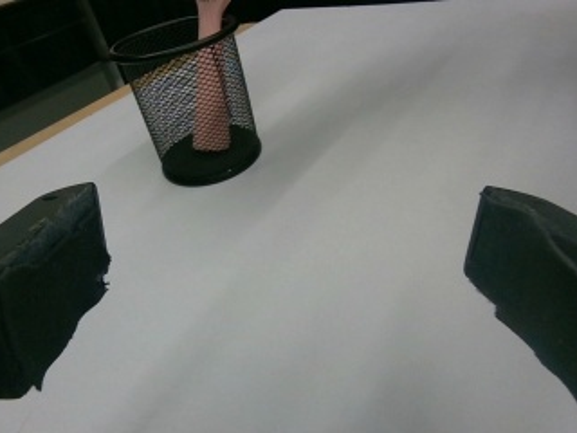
- greater camera distance (the point at x=262, y=112, the point at x=127, y=235): the point at x=262, y=112
- farther target (the point at x=161, y=390, the point at x=439, y=266): the point at x=439, y=266
- closest between the point at x=193, y=110 and the point at x=51, y=388: the point at x=51, y=388
- the point at x=193, y=110 / the point at x=127, y=235 distance: 0.10 m
- the point at x=101, y=405 z-depth: 0.17 m
